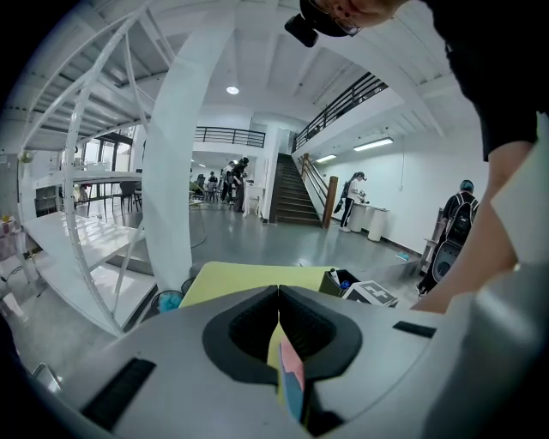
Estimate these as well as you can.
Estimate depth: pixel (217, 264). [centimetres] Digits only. 49.0
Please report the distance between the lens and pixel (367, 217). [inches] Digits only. 116.4
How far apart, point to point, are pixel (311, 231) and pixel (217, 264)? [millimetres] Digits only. 2281
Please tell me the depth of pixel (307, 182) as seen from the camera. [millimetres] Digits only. 4244
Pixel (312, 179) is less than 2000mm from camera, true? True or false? false
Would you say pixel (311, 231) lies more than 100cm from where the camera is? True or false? true
